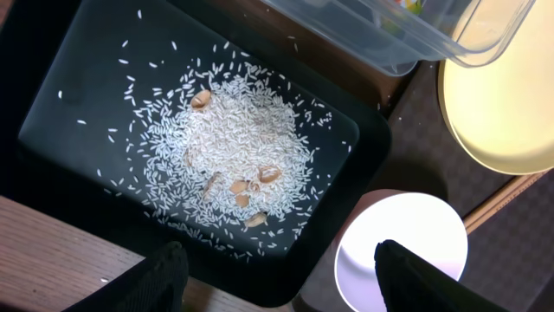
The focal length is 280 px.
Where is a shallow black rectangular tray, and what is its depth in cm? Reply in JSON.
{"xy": [50, 182], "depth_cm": 22.6}
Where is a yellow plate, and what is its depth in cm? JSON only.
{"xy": [495, 95], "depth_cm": 26.6}
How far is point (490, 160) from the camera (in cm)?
27.6
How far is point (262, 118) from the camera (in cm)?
24.0
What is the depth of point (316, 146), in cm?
25.4
